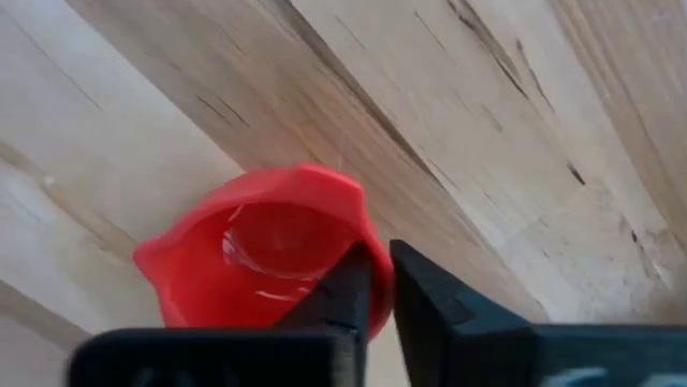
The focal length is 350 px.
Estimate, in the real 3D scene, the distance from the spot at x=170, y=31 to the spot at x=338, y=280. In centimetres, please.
8.2 cm

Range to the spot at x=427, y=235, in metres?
0.126 m

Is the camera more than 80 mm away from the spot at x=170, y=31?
yep

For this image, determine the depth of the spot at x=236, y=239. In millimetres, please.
116 mm

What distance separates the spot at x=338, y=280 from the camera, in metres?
0.076 m

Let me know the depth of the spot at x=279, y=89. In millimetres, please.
103 mm

